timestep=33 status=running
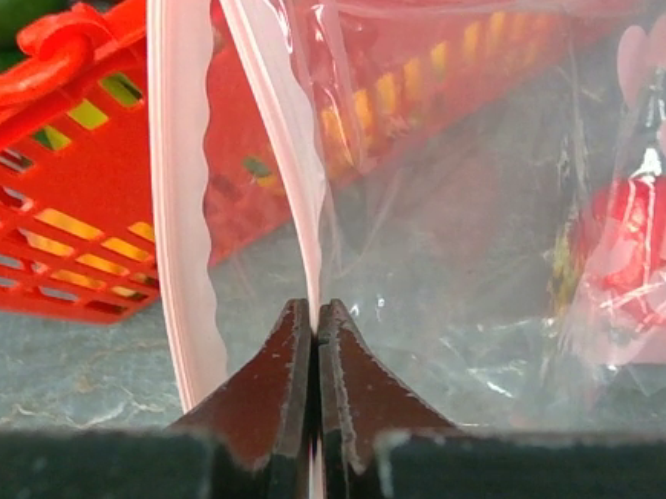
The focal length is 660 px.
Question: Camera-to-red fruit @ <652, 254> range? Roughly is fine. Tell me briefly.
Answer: I'd say 319 millimeters.

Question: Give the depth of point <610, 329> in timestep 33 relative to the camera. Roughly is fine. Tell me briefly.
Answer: Roughly 329 millimeters from the viewpoint.

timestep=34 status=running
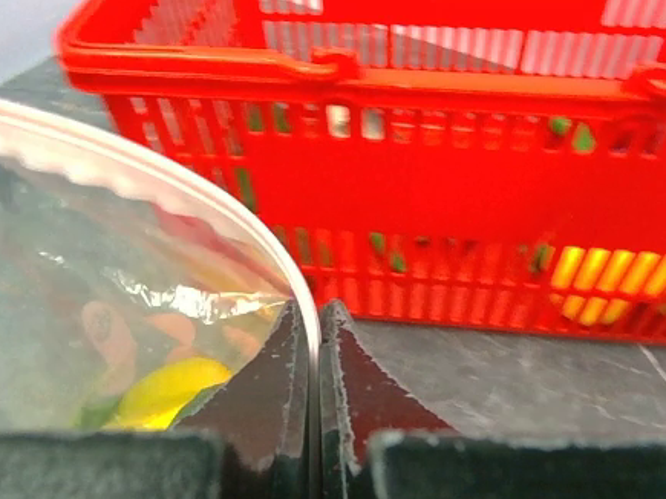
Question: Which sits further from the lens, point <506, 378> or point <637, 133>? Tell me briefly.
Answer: I'd go with point <506, 378>.

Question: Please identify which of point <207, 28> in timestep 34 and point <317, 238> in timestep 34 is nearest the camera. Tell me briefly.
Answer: Closer: point <317, 238> in timestep 34

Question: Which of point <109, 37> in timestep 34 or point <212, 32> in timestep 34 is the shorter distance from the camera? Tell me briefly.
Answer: Going with point <109, 37> in timestep 34.

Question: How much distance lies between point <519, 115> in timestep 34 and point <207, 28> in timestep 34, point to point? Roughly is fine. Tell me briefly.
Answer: About 303 millimeters, straight-line.

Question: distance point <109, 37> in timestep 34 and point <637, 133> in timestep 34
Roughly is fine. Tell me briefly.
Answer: ~285 millimeters

